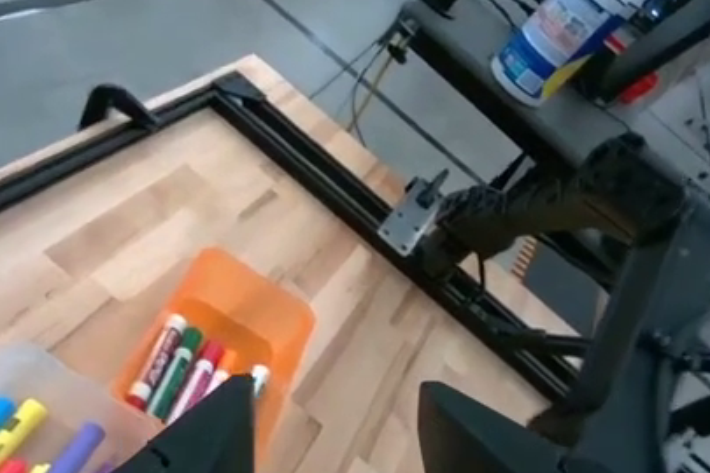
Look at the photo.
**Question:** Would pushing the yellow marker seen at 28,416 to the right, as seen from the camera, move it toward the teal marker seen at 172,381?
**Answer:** Yes

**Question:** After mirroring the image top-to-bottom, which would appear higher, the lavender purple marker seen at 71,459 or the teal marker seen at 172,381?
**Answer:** The lavender purple marker

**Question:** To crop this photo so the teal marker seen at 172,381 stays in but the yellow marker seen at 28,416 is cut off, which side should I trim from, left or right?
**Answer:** Left

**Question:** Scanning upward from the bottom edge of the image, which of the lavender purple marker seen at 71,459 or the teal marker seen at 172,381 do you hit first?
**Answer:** The lavender purple marker

